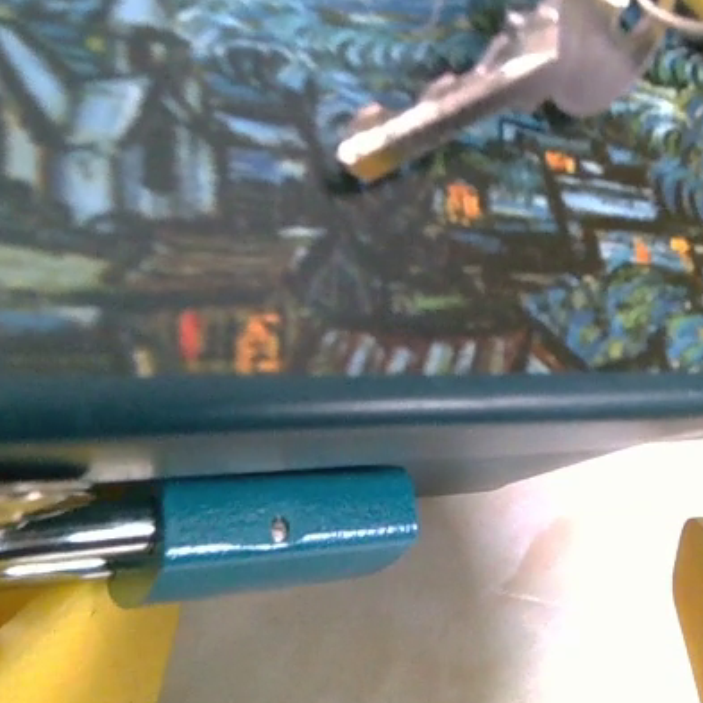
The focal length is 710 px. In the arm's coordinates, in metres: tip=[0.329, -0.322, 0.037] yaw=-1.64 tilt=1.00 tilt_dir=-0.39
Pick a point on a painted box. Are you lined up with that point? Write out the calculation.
Painted box: at (401, 304)
Going straight down, the gripper lands at: (369, 563)
Offset right in the image ≈ -0.027 m, after correcting for the viewing angle (in raw pixels, the point is right of the landing spot)
Offset up in the image ≈ 0.009 m
Image right, in the arm's axes = (cos(yaw), sin(yaw)) = (cos(-1.64), sin(-1.64)) = (-0.069, -0.998)
Image up, in the arm's axes = (-sin(yaw), cos(yaw)) = (0.998, -0.069)
Move = offset right × image right + offset up × image up = -0.027 × (-0.069, -0.998) + 0.009 × (0.998, -0.069) = (0.011, 0.026) m
Target = tip + move = (0.329, -0.322) + (0.011, 0.026) = (0.340, -0.296) m
Length of the move = √(0.011² + 0.026²) = 0.028 m
Lined up (within 0.02 m)? 0.028 ≥ 0.02, so no
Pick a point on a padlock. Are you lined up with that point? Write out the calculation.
Padlock: at (283, 528)
Going straight down, the gripper lands at: (369, 563)
Offset right in the image ≈ -0.026 m
Offset up in the image ≈ -0.002 m
Image right, in the arm's axes = (cos(yaw), sin(yaw)) = (cos(-1.64), sin(-1.64)) = (-0.069, -0.998)
Image up, in the arm's axes = (-sin(yaw), cos(yaw)) = (0.998, -0.069)
Move = offset right × image right + offset up × image up = -0.026 × (-0.069, -0.998) + (-0.002) × (0.998, -0.069) = (0.000, 0.026) m
Target = tip + move = (0.329, -0.322) + (0.000, 0.026) = (0.329, -0.296) m
Length of the move = √(0.000² + 0.026²) = 0.026 m
Lined up (within 0.02 m)? 0.026 ≥ 0.02, so no
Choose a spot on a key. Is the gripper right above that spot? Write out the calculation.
Key: at (491, 79)
Going straight down, the gripper lands at: (369, 563)
Offset right in the image ≈ -0.023 m, after correcting for the viewing angle (in raw pixels, the point is right of the landing spot)
Offset up in the image ≈ 0.025 m
Image right, in the arm's axes = (cos(yaw), sin(yaw)) = (cos(-1.64), sin(-1.64)) = (-0.069, -0.998)
Image up, in the arm's axes = (-sin(yaw), cos(yaw)) = (0.998, -0.069)
Move = offset right × image right + offset up × image up = -0.023 × (-0.069, -0.998) + 0.025 × (0.998, -0.069) = (0.027, 0.021) m
Target = tip + move = (0.329, -0.322) + (0.027, 0.021) = (0.356, -0.301) m
Length of the move = √(0.027² + 0.021²) = 0.034 m
Lined up (within 0.02 m)? 0.034 ≥ 0.02, so no
